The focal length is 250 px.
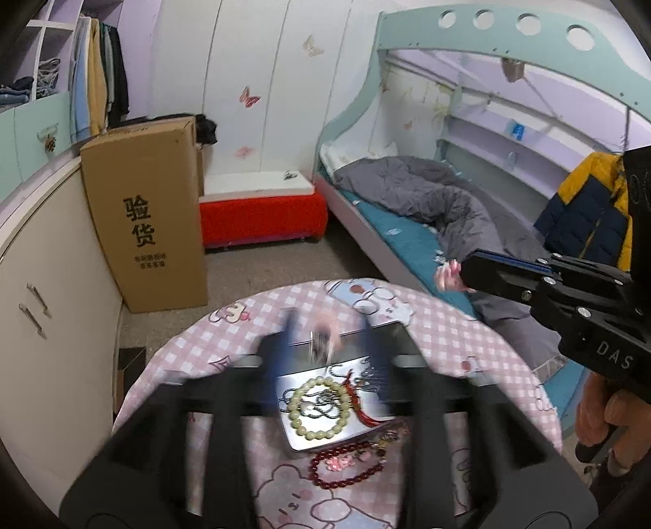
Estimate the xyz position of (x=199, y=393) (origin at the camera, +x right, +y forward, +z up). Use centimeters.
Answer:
(-4.2, 6.5, -4.6)

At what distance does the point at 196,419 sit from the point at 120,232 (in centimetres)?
89.8

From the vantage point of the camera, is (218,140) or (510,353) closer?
(510,353)

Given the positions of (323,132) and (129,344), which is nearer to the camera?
(129,344)

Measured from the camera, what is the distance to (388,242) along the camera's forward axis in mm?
1064

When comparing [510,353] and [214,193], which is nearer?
[510,353]

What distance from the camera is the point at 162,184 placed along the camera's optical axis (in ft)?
2.38

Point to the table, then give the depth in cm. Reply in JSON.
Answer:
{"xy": [468, 338], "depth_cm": 32.0}

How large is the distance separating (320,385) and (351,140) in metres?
1.72

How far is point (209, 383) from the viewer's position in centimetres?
7.0

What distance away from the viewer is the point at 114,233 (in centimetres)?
71.5

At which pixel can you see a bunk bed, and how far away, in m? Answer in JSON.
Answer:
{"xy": [384, 218], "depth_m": 1.202}

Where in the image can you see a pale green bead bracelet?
(322, 407)

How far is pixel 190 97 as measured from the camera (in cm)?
108.1

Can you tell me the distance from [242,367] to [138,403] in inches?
8.75

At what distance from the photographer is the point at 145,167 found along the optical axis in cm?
65.2

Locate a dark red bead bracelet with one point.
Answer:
(346, 468)

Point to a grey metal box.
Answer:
(297,440)

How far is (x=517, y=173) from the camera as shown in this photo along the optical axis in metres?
1.36

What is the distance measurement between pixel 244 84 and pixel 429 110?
145.4 centimetres

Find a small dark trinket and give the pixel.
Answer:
(324, 346)

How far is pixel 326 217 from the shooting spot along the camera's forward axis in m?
1.57

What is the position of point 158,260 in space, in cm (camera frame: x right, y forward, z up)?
(-70.4, 88.1, -4.0)
